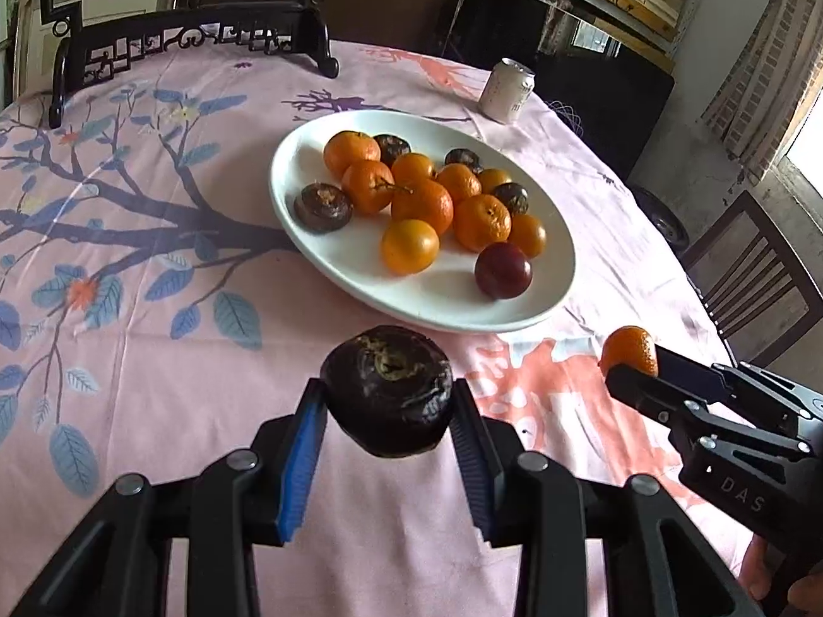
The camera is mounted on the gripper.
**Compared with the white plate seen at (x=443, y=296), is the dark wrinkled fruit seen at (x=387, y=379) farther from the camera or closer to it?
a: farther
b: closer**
b

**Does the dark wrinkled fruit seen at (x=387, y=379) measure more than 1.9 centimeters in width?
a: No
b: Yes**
b

